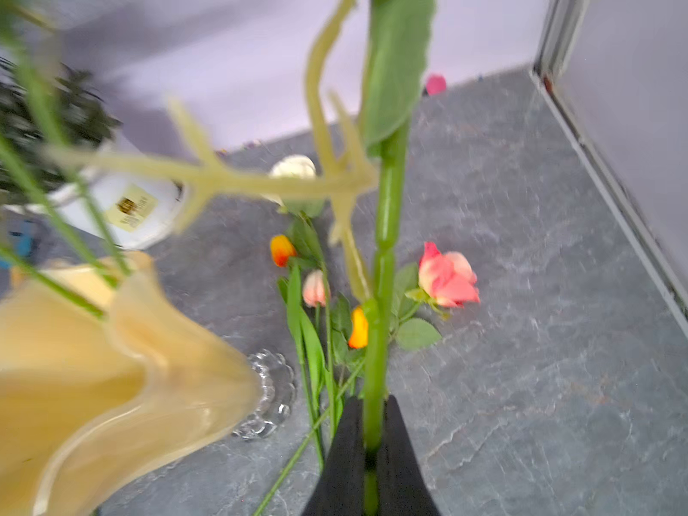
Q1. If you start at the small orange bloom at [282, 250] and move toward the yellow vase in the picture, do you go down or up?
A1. down

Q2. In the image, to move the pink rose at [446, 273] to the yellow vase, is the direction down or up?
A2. down

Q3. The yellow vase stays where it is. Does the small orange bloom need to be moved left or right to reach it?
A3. left

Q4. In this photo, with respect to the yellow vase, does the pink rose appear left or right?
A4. right

